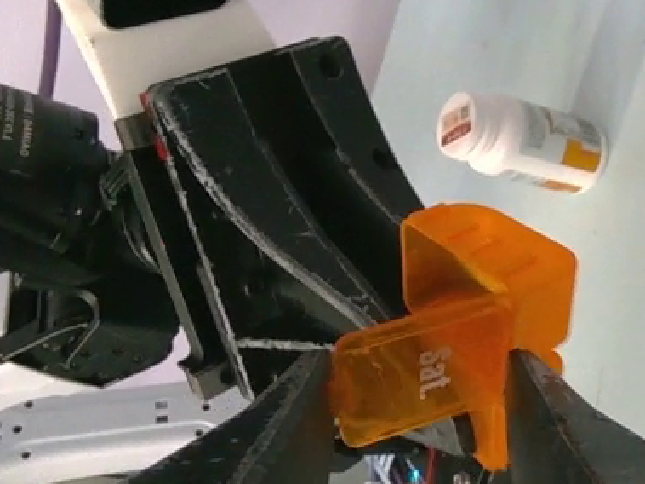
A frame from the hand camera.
(1) Need the closer of the orange container at (421, 367) and the white pill bottle to the camera.
Solution: The orange container
(2) For a two-finger grasp, how wide is the white pill bottle?
Solution: 0.046 m
